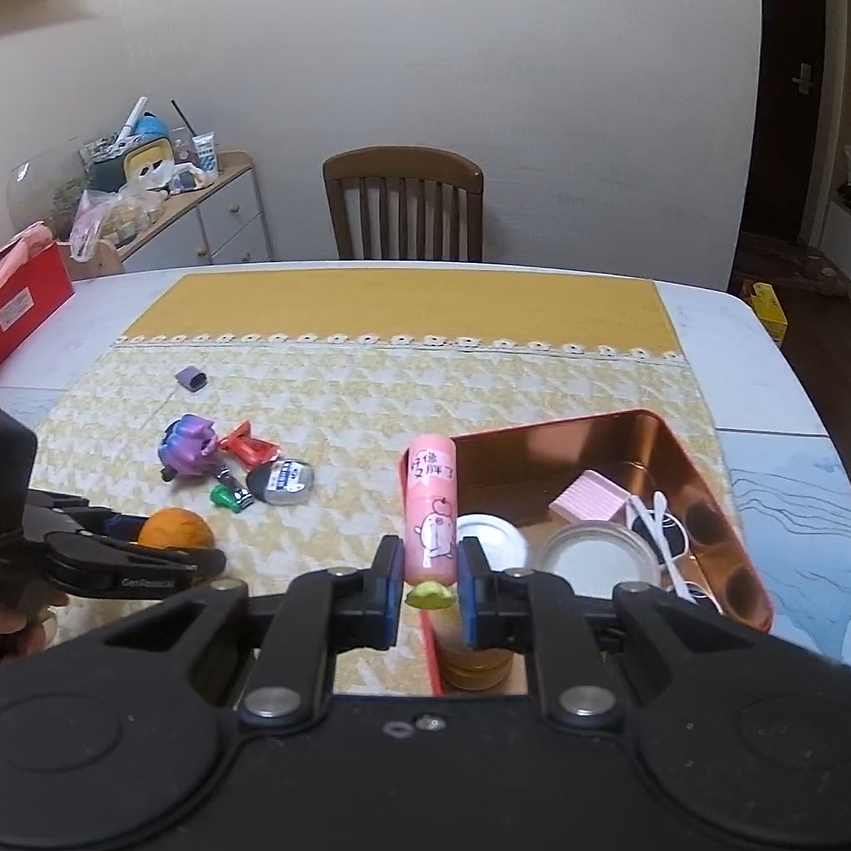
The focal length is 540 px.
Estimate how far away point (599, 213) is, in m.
1.223
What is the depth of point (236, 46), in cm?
102.6
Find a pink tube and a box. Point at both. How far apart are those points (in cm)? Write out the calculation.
Pink tube: pixel (429, 498), depth ≈ 14.7 cm
Box: pixel (759, 295), depth ≈ 144.0 cm
Gap across the image ≈ 112.8 cm
Depth gap = 144.0 - 14.7 = 129.3 cm
Distance = √(gap across the image² + depth gap²) = √(112.8² + 129.3²) = 171.6 cm
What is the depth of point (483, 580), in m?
0.104
